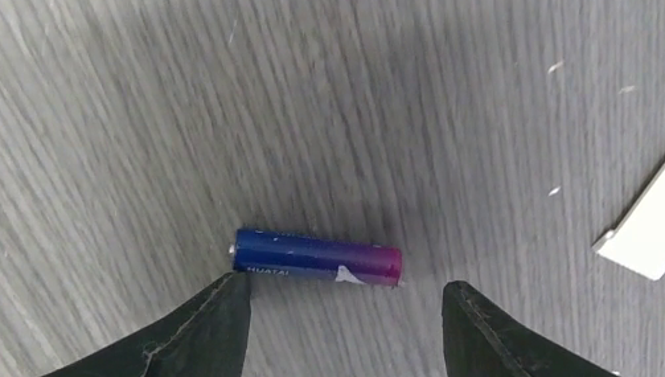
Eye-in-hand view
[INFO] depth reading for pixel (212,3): 12.4 centimeters
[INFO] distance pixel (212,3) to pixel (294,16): 1.8 centimeters
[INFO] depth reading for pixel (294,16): 12.8 centimeters
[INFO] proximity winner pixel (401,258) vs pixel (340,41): pixel (340,41)
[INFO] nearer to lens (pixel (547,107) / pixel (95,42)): pixel (95,42)
